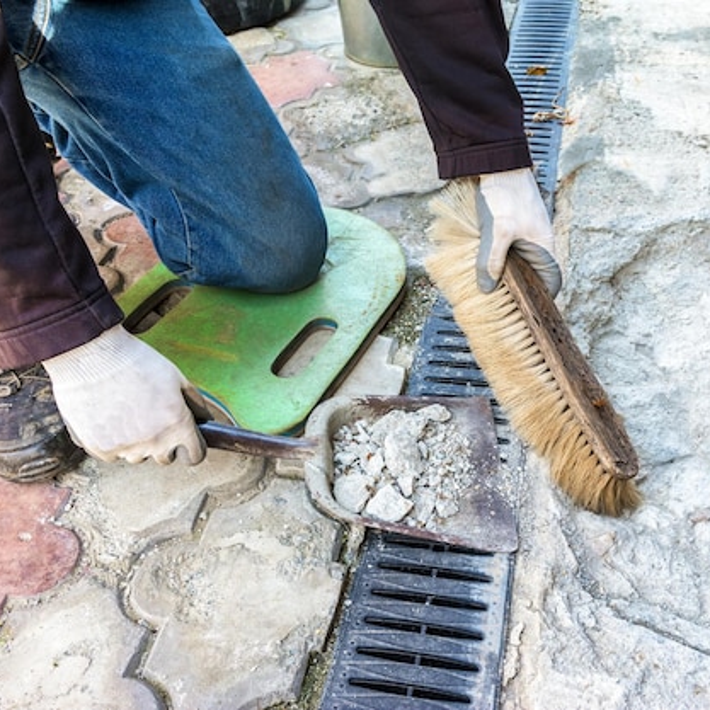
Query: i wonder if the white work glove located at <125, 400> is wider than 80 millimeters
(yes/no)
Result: Yes.
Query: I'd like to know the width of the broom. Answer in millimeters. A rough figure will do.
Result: Approx. 89 millimeters.
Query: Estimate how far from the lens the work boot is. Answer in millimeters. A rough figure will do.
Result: Approx. 1099 millimeters.
